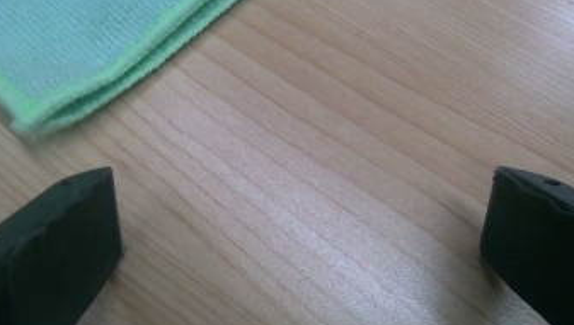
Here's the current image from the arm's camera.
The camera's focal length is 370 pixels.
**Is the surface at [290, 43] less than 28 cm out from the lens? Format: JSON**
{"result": true}

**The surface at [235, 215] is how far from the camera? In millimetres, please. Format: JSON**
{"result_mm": 99}

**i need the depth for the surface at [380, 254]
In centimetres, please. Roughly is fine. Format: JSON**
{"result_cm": 10}

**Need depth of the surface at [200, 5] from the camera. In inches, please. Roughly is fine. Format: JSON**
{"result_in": 5}

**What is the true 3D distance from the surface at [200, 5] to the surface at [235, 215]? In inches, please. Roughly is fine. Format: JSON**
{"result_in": 3}

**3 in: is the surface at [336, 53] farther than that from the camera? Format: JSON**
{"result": true}

